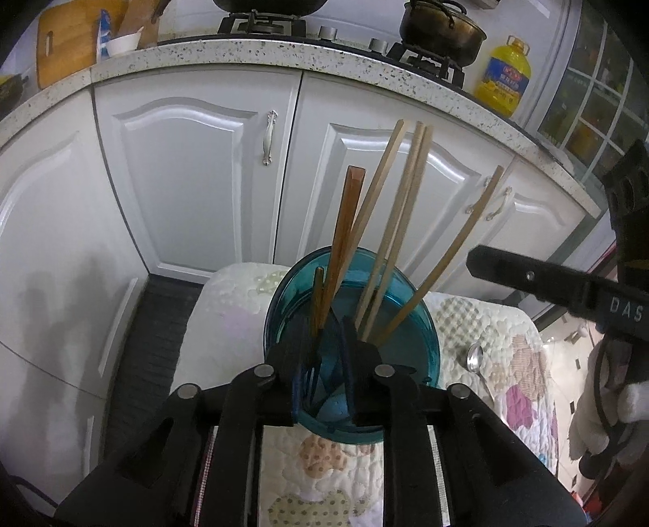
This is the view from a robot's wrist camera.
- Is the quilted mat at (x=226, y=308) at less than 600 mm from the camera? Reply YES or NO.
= YES
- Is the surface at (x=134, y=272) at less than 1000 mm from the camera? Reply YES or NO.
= YES
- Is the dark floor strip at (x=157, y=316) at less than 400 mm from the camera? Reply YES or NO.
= NO
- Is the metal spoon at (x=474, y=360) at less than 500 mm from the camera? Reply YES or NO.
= YES
